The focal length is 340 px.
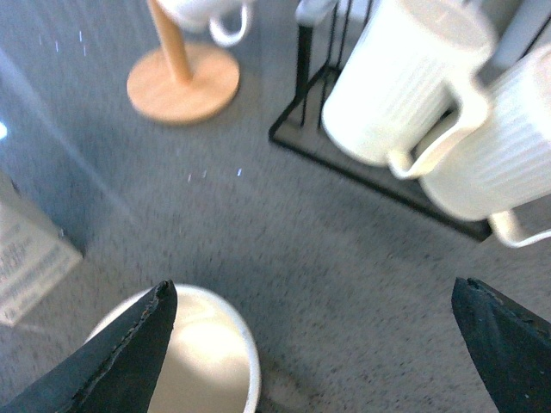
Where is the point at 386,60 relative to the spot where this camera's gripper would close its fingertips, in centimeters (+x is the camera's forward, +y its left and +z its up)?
(11.0, -6.0, 11.5)

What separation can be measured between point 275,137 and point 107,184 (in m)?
0.175

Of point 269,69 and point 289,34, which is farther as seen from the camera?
point 289,34

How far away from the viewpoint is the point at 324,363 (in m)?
0.251

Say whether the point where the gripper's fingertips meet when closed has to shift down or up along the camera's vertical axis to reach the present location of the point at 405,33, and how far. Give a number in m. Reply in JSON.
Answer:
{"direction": "up", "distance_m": 0.124}

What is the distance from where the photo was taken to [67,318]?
267 mm

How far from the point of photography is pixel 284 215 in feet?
1.041

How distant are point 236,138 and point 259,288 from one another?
168 mm

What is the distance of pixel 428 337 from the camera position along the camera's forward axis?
0.850ft

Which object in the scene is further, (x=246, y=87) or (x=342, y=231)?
(x=246, y=87)

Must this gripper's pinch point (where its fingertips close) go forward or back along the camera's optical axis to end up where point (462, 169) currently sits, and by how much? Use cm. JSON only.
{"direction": "forward", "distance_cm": 12.1}

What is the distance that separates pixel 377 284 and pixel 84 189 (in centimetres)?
28.7

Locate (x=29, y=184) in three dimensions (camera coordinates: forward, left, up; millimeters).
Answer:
(336, 244, 26)

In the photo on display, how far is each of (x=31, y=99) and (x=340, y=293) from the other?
415mm

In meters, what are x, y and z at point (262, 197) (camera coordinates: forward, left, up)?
(0.328, 0.013, 0.013)

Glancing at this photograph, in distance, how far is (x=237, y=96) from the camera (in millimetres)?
402

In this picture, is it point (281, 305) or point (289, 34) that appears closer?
point (281, 305)

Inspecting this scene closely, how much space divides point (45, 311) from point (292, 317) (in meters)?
0.197

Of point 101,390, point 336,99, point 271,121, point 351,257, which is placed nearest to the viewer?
point 101,390

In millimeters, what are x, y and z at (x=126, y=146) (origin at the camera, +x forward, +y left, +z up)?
(362, 158, 68)

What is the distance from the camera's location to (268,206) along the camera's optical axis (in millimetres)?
323

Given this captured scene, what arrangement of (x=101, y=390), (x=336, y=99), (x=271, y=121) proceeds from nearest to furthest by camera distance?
(x=101, y=390) → (x=336, y=99) → (x=271, y=121)

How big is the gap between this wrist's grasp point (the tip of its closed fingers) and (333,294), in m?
0.187

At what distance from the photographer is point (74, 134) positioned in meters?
0.371

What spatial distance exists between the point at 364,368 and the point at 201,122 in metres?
0.291

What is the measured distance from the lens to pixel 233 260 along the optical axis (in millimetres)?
295

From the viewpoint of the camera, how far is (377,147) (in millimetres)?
255
